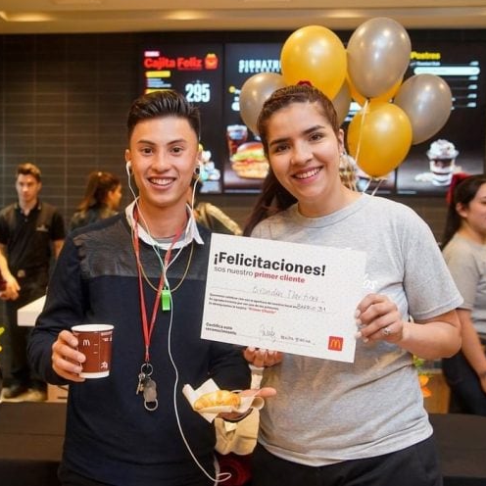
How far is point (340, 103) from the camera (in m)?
2.594
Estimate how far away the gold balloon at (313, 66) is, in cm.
229.9
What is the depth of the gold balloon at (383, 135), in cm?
244.9
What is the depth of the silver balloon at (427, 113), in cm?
260.7
